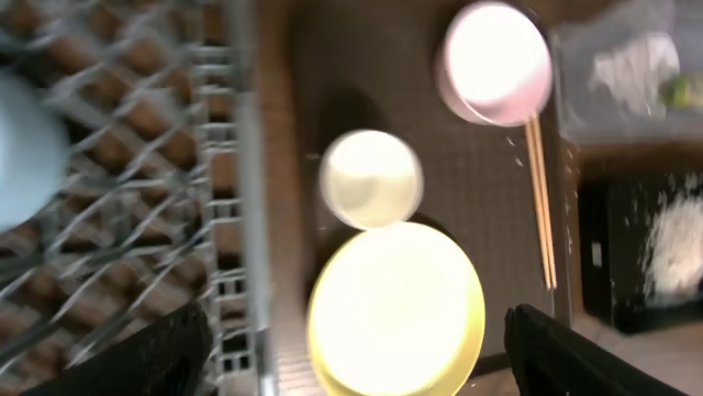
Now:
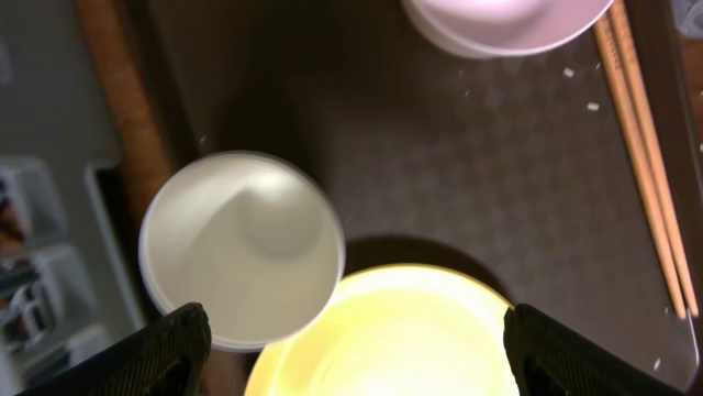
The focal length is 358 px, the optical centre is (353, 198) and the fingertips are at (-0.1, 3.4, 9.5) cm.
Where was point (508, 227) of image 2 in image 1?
[469, 220]
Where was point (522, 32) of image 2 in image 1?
[493, 113]
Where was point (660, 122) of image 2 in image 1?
[548, 178]
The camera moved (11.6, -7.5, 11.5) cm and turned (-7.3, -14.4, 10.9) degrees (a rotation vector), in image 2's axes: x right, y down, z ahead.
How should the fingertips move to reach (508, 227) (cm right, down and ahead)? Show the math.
In image 1: (469, 220)
Lens distortion: small
With the camera's turn undone = (469, 220) rotated by (7.3, 14.4, -10.9) degrees = (578, 140)
Disparity in y = 140 − 227 = -87 px
Pixels from centre = 140 − 198 = -58 px
Depth = (focal length × move down − pixels from centre × move ahead) ÷ disparity = (358 × (-7.5) − (-58) × 11.5) ÷ (-87) = (-2685 − (-667)) ÷ (-87) = -2018 ÷ (-87) = 23.2 cm
Right of the camera = (x − centre x) × depth ÷ focal length = (508 − 353) × 23.2 ÷ 358 = 10.0 cm
Down from the camera = (y − centre y) × depth ÷ focal length = (227 − 198) × 23.2 ÷ 358 = 1.9 cm
From the fingertips = (right, down, depth) − fingertips = (10.0, 1.9, 23.2) − (-0.1, 3.4, 9.5) = (10.1, -1.5, 13.7) cm
If I closed now, would that point be between the fingertips? no
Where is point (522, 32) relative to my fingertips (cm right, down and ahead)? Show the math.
In image 1: (493, 113)
Lens distortion: small
With the camera's turn undone = (493, 113) rotated by (7.3, 14.4, -10.9) degrees = (592, 7)
Disparity in x = 592 − 522 = 70 px
Pixels from centre = 592 − 353 = 239 px
Depth = (focal length × move right − pixels from centre × move ahead) ÷ disparity = (358 × 11.6 − 239 × 11.5) ÷ 70 = (4152.8 − 2748.5) ÷ 70 = 1404.3 ÷ 70 = 20.1 cm
Right of the camera = (x − centre x) × depth ÷ focal length = (522 − 353) × 20.1 ÷ 358 = 9.5 cm
Down from the camera = (y − centre y) × depth ÷ focal length = (32 − 198) × 20.1 ÷ 358 = -9.3 cm
From the fingertips = (right, down, depth) − fingertips = (9.5, -9.3, 20.1) − (-0.1, 3.4, 9.5) = (9.6, -12.7, 10.6) cm
If I closed now, would that point be between the fingertips? no
